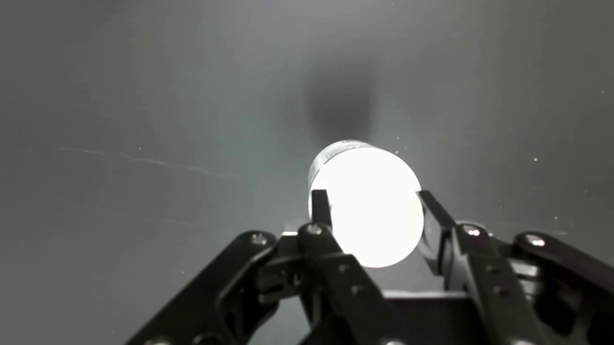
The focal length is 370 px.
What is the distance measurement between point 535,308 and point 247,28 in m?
0.29

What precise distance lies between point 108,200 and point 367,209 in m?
0.29

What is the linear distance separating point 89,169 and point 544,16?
0.42 meters

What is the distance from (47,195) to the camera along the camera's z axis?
1.194ft

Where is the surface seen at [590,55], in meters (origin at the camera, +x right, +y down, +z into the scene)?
(0.234, -0.097, 0.303)

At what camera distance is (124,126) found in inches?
13.47

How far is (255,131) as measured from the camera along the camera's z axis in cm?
33.5

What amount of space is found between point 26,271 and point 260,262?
0.40m

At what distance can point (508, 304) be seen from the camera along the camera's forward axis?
0.08m

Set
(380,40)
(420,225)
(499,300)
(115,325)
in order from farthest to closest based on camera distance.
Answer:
(115,325)
(380,40)
(420,225)
(499,300)

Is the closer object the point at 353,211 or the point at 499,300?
the point at 499,300

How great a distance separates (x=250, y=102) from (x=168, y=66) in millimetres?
79

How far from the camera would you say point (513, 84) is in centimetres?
31.2

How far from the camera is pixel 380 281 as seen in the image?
0.36 m

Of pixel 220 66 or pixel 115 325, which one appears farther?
pixel 115 325

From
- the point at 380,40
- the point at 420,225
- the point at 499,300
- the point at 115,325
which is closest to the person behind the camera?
the point at 499,300

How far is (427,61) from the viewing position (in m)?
0.31

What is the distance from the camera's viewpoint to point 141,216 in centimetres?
36.2

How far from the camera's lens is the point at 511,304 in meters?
0.08

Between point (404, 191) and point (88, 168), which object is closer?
point (404, 191)

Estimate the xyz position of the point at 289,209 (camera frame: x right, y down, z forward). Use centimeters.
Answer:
(-1.7, 3.6, 35.1)

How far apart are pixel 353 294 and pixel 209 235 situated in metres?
0.30

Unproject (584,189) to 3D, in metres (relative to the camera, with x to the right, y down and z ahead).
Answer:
(0.248, 0.016, 0.329)
